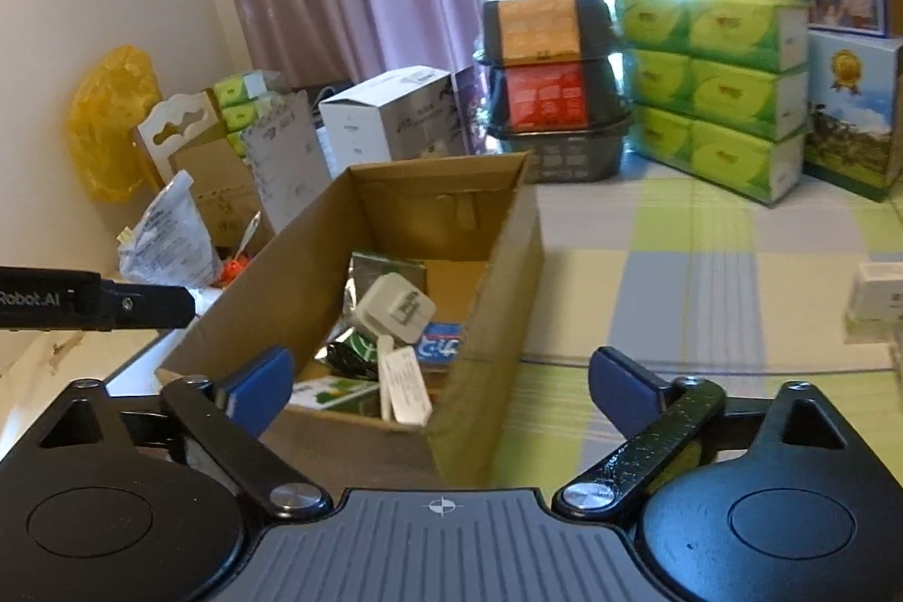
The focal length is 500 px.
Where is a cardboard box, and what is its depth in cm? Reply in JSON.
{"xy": [400, 115], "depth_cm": 59.3}
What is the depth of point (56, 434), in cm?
6.2
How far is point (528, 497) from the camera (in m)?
0.06
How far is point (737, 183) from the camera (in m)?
0.55
